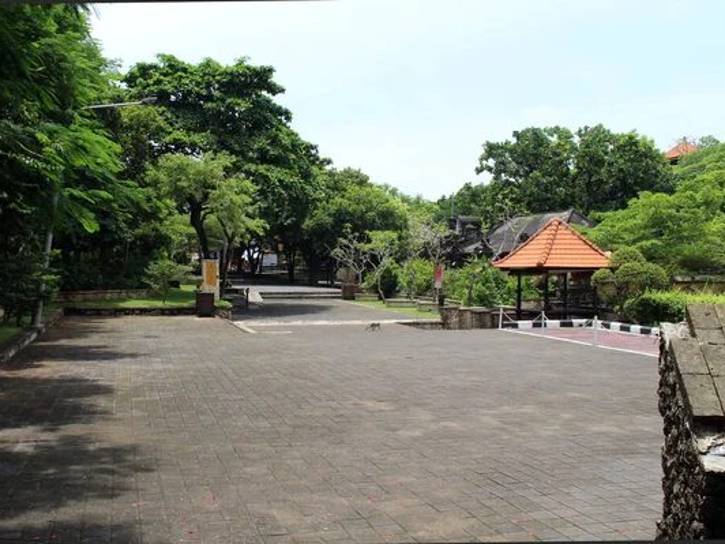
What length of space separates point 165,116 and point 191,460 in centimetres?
2266

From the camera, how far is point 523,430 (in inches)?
275

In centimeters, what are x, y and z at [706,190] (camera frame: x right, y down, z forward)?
(1260, -300, 2464)

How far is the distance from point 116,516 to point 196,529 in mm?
591

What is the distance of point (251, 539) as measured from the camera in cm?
392

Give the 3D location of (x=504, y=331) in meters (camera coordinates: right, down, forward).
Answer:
(3.91, 1.65, 18.37)

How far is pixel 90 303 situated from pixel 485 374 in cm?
1783

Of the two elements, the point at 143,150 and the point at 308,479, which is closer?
the point at 308,479

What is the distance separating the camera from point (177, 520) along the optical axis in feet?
13.8

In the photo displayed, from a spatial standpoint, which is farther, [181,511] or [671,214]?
[671,214]

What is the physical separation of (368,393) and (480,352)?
532cm

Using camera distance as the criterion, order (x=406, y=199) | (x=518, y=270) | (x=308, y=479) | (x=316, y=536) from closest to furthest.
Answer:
(x=316, y=536) < (x=308, y=479) < (x=518, y=270) < (x=406, y=199)

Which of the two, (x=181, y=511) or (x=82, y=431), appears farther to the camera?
(x=82, y=431)

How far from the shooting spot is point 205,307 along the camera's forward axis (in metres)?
22.9

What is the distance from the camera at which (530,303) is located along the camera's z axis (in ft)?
83.3

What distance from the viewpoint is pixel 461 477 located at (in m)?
5.27

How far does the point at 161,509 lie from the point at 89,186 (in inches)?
413

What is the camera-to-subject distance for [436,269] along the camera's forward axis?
25.2 m

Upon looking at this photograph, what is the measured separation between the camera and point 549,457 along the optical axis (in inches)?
234

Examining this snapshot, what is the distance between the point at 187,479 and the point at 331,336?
1205cm

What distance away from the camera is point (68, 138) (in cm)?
827

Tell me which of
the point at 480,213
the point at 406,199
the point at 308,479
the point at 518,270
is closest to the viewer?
the point at 308,479

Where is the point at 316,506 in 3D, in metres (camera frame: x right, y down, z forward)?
(-0.31, 1.60, 4.53)
